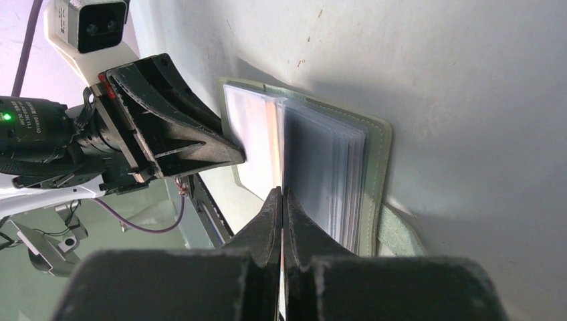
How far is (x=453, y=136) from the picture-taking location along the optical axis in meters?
0.100

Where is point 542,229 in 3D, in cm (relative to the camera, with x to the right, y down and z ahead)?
(7.7, 2.0, 8.5)

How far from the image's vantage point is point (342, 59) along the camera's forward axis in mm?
134

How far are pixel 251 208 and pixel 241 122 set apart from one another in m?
0.118

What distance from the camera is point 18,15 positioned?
571 mm

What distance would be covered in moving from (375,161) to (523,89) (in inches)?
2.39

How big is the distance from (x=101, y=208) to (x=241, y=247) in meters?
1.097

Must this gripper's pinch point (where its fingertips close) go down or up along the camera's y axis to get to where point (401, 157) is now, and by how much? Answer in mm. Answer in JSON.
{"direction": "up", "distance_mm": 18}

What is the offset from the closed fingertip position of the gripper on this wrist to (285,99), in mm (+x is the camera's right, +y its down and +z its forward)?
(2, -54, 26)

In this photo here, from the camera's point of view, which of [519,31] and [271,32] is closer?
[519,31]

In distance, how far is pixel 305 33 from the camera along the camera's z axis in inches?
5.99

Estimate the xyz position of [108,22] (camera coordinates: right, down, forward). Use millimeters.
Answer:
(-141, -110, 227)

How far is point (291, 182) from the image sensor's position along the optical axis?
180 millimetres

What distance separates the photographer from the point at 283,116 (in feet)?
0.545

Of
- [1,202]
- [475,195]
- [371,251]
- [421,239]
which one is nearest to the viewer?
[475,195]

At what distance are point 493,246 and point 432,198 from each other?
0.083ft

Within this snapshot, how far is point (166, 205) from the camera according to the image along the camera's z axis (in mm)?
985

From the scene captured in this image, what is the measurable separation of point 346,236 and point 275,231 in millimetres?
75

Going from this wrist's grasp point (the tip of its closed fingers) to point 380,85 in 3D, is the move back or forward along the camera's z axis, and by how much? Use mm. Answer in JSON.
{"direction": "back", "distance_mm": 29}

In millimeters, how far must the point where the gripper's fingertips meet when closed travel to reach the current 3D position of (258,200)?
138

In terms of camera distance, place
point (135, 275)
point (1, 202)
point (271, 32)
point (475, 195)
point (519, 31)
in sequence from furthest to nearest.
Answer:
point (1, 202), point (271, 32), point (475, 195), point (519, 31), point (135, 275)

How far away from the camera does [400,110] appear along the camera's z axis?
11.6 cm

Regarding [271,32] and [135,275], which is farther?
[271,32]

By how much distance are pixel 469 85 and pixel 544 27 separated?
2.2 centimetres

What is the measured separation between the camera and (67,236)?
93.9cm

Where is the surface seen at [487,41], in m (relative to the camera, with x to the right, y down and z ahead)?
(0.059, -0.035, 0.084)

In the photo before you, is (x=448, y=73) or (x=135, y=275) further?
(x=448, y=73)
